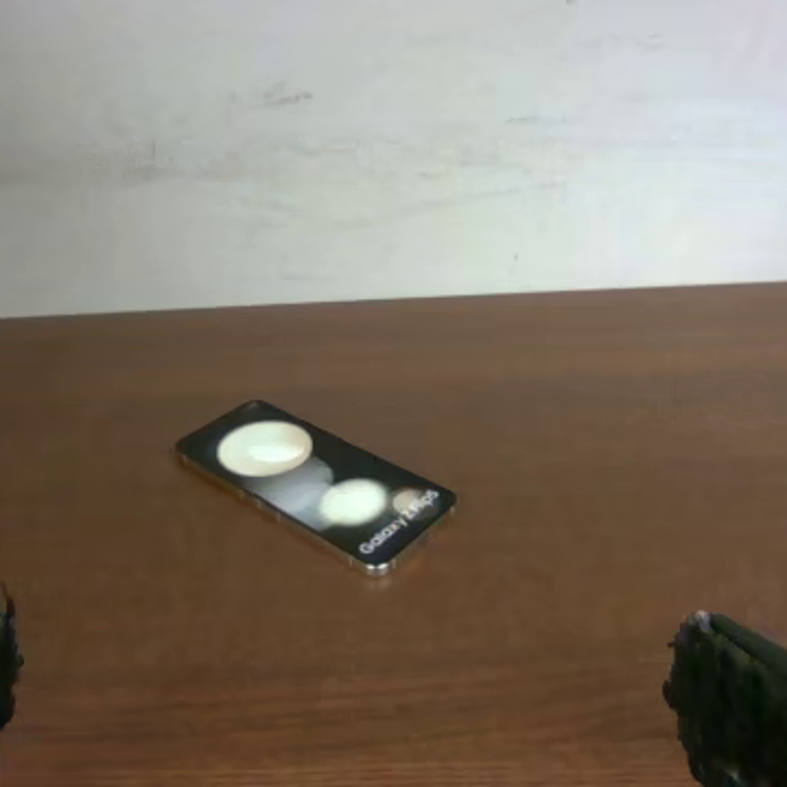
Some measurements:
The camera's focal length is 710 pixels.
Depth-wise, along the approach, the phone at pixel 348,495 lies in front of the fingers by 25cm.
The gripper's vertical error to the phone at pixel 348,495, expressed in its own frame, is 14cm down.
